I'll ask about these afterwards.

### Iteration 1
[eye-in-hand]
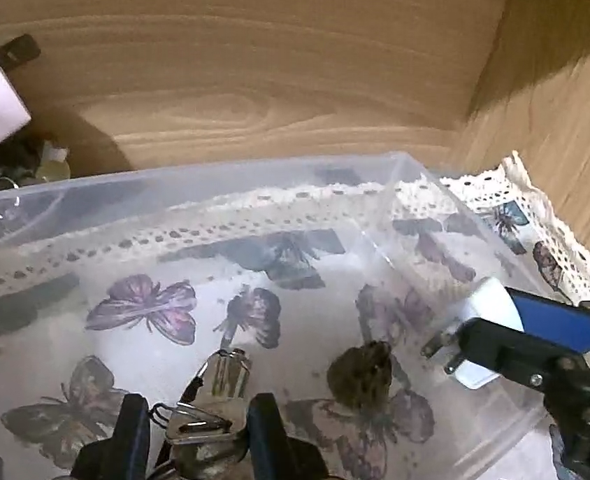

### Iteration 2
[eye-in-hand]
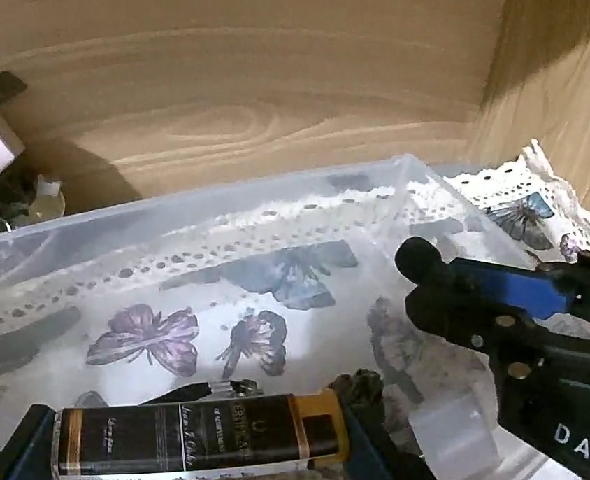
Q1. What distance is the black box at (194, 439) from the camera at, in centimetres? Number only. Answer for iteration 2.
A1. 9.6

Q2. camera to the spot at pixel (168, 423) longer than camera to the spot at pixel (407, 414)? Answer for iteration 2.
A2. No


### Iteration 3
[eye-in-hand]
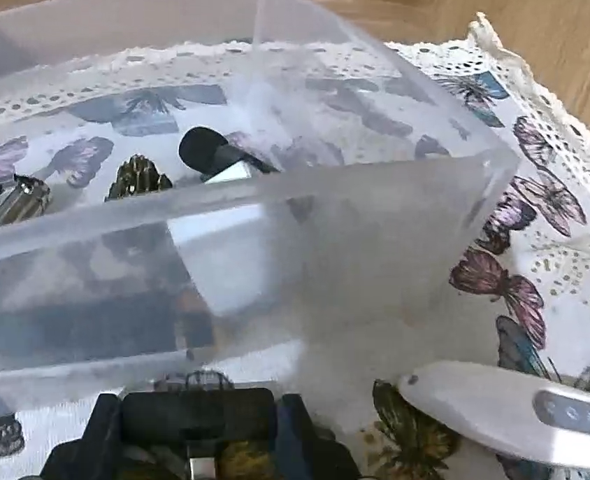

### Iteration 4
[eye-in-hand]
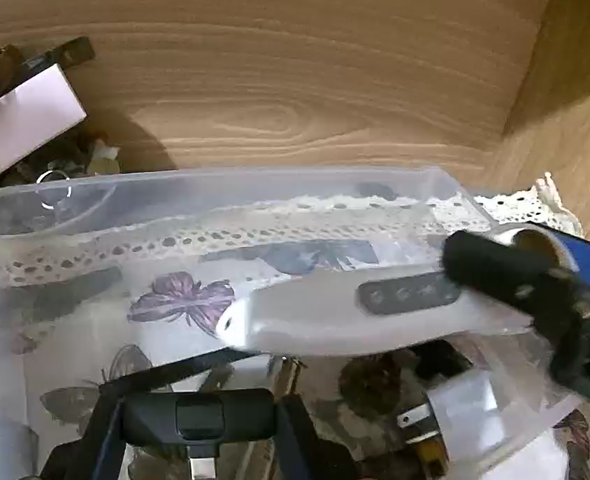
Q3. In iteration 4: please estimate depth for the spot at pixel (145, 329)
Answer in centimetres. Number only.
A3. 20.0

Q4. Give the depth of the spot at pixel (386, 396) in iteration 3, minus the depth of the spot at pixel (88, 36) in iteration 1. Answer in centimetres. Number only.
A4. -8.9

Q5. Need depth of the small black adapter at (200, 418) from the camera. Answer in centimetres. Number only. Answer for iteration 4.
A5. 10.7

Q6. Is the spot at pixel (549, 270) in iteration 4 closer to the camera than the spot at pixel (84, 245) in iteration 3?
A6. No

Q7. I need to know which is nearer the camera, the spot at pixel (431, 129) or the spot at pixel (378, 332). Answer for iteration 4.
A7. spot at pixel (378, 332)

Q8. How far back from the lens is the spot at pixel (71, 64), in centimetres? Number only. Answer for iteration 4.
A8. 22.4

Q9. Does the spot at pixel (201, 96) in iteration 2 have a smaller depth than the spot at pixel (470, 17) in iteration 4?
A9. Yes

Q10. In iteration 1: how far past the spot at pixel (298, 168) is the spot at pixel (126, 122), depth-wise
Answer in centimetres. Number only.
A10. 5.4

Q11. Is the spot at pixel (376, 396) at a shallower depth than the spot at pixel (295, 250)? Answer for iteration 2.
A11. Yes

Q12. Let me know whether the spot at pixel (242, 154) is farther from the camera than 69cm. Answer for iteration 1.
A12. No

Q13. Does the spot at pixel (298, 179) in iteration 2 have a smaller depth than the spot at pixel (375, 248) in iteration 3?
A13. No

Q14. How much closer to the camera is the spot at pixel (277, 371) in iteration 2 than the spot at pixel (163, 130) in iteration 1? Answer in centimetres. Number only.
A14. 9.2

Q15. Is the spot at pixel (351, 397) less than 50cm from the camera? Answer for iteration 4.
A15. Yes

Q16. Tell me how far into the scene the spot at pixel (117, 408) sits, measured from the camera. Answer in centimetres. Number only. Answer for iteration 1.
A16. 15.8

